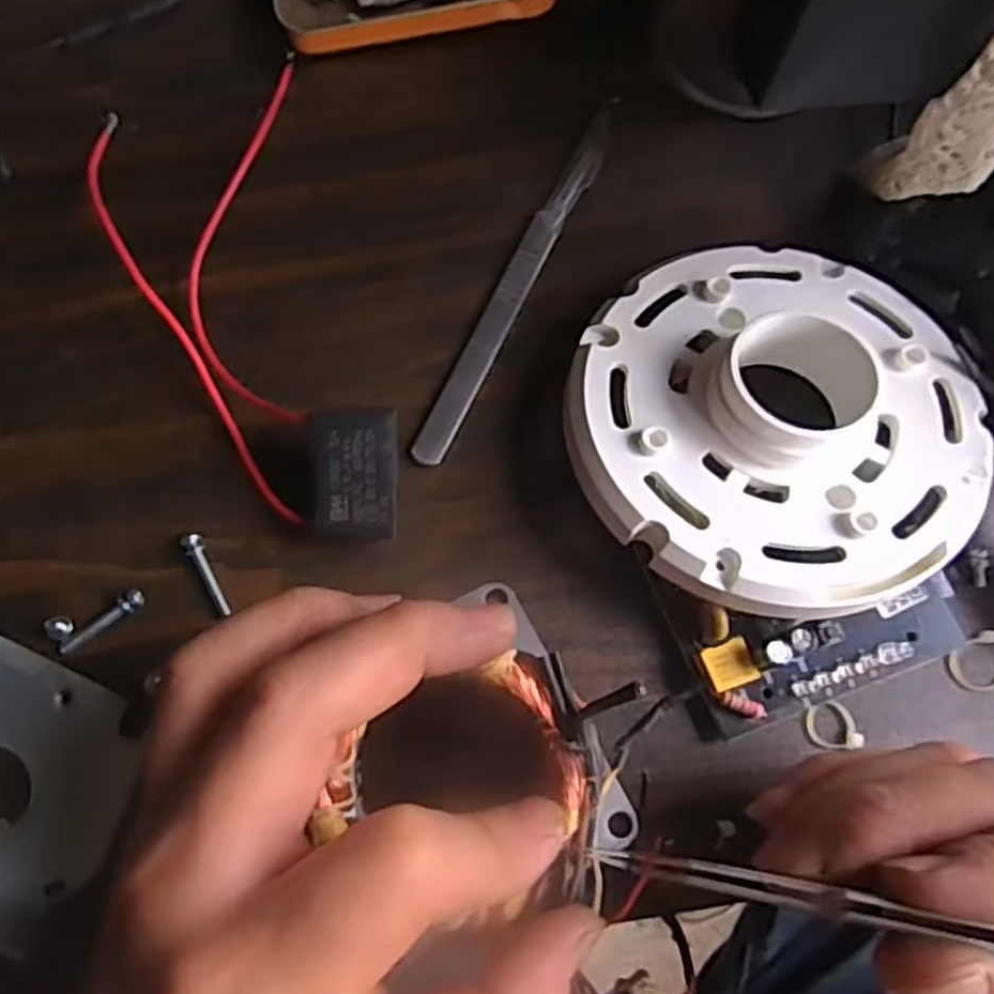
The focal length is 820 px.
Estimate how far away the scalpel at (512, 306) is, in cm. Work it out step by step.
Opposite edges: (613, 104), (418, 467)
Physical size ~ 13.1 cm
Size in pixels = sqrt((613 - 418)**2 + (467 - 104)**2) = 412 px
Distance from the camera = focal length * physical size / size in pixels = 820 * 13.1 / 412 = 26.1 cm
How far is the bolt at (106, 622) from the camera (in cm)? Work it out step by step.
Opposite edges: (59, 654), (143, 593)
Physical size ~ 3.0 cm
Size in pixels = sqrt((143 - 59)**2 + (654 - 593)**2) = 104 px
Distance from the camera = focal length * physical size / size in pixels = 820 * 3.0 / 104 = 23.7 cm
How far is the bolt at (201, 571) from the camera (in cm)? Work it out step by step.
Opposite edges: (186, 533), (223, 619)
Physical size ~ 2.7 cm
Size in pixels = sqrt((223 - 186)**2 + (619 - 533)**2) = 94 px
Distance from the camera = focal length * physical size / size in pixels = 820 * 2.7 / 94 = 23.6 cm
